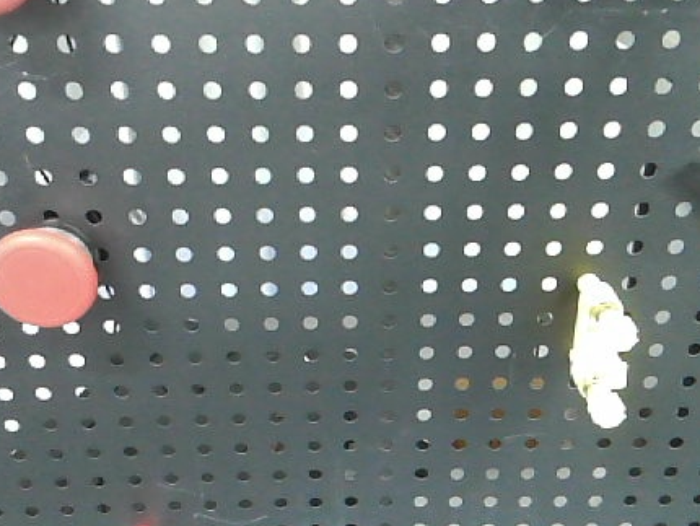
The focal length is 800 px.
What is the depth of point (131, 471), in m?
0.35
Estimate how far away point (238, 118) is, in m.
0.28
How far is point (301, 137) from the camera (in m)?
0.29
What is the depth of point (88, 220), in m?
0.30
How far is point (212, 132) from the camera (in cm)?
28.5
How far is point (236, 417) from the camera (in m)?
0.34
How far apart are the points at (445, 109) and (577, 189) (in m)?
0.06
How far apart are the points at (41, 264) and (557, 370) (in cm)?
20.6
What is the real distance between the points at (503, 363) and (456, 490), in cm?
6.9
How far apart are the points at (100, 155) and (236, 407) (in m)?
0.12
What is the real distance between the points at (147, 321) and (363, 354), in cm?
8.8
